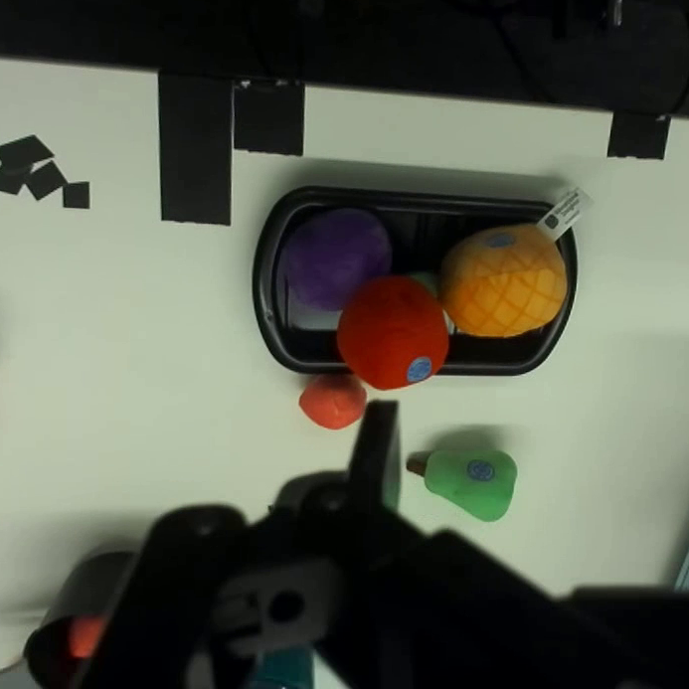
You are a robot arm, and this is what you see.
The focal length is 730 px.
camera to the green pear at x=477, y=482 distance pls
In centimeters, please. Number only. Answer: 64.1
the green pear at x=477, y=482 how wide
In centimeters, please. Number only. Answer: 8.2
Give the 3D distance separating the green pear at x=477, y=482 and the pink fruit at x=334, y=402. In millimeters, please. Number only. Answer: 150
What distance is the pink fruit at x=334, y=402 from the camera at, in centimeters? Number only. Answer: 58.7
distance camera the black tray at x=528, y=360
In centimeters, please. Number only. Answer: 63.0
